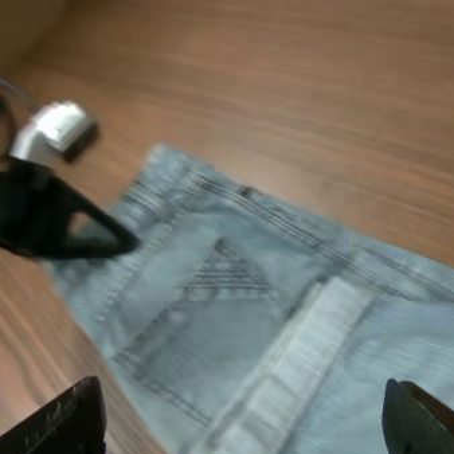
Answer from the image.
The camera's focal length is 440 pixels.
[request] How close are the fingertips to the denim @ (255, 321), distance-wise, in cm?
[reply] 30.0 cm
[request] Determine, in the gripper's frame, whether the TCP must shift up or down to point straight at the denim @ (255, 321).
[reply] down
